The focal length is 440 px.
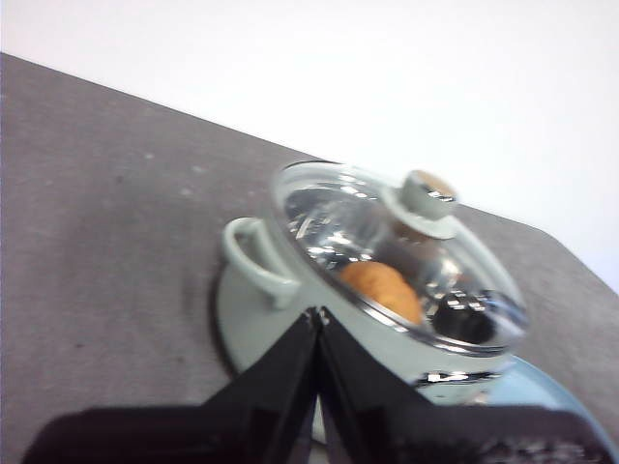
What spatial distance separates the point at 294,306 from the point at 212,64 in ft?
1.856

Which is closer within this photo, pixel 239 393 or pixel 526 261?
pixel 239 393

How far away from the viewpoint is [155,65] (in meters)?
0.702

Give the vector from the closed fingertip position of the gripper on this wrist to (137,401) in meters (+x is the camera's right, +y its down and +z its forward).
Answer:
(-0.122, 0.089, 0.169)

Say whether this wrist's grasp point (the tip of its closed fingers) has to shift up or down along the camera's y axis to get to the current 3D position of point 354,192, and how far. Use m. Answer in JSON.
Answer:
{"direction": "up", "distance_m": 0.068}

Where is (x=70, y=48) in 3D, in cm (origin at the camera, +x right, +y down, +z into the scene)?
(-36.7, -27.4, 65.6)

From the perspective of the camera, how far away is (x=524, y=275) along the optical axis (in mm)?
833

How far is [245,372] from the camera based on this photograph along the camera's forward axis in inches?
3.60

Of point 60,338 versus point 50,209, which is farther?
point 50,209

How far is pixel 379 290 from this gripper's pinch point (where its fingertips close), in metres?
0.235

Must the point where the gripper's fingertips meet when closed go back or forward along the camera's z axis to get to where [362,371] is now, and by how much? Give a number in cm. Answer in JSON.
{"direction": "back", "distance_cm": 4.2}

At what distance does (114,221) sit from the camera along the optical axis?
17.41 inches

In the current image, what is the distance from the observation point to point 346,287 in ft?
0.889

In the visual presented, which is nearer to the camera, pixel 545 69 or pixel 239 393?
pixel 239 393

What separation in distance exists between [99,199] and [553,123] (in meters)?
0.904

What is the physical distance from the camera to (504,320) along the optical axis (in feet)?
1.207

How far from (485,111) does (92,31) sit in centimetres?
71.8

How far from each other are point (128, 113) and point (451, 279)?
51.9cm

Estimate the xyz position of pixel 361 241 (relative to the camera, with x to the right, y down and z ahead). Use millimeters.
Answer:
(45, 9, 446)

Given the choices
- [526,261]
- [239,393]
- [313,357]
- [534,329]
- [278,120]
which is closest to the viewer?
[239,393]

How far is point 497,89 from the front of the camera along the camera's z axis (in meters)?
0.870

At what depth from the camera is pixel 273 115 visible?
81.0cm

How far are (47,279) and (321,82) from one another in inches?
22.80

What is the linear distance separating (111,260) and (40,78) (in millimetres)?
392

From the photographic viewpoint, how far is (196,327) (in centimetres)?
37.8

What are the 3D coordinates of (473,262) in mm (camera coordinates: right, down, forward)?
(155, 29, 434)

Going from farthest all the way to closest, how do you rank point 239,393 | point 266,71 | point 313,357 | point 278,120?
point 278,120, point 266,71, point 313,357, point 239,393
